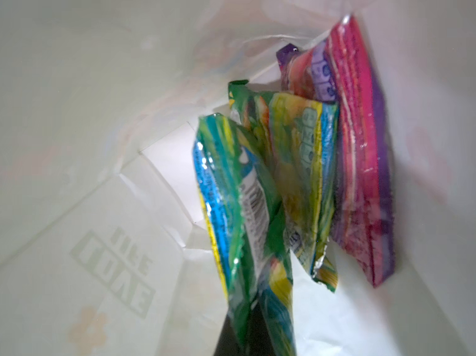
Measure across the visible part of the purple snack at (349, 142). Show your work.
True size ≈ 12.6 cm
Edge pixels: (317, 45), (392, 273)
Size in pixels = √((392 - 317)² + (273 - 45)²) = 240 px
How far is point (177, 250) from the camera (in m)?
0.239
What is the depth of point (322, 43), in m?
0.091
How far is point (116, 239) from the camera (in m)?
0.176
